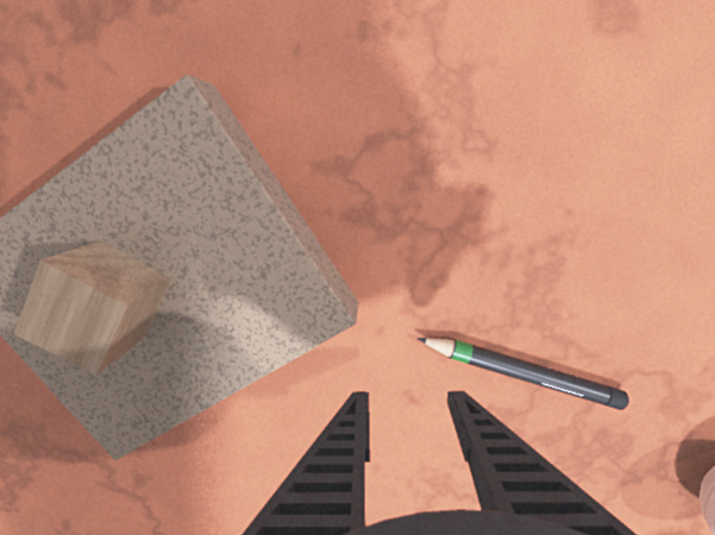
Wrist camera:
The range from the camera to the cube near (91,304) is 13.2cm.
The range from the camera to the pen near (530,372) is 18.3cm.
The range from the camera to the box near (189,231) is 15.5cm.
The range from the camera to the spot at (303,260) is 15.6cm.
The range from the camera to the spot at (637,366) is 18.9cm.
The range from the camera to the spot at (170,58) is 16.3cm.
